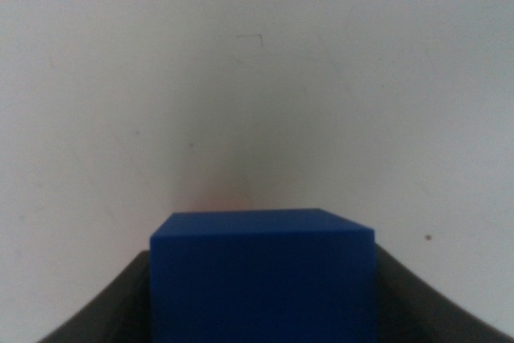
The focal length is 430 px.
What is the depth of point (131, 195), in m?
0.23
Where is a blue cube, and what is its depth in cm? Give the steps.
Pixel: (262, 274)
Endpoints: (150, 276), (374, 276)
Span in the image = 374 - 150 = 224 px
Actual span ~ 5.3 cm
Depth = focal length * actual span / span in the image = 430 * 5.3 / 224 = 10.2 cm
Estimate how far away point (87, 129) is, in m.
0.22
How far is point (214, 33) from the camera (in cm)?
22.9
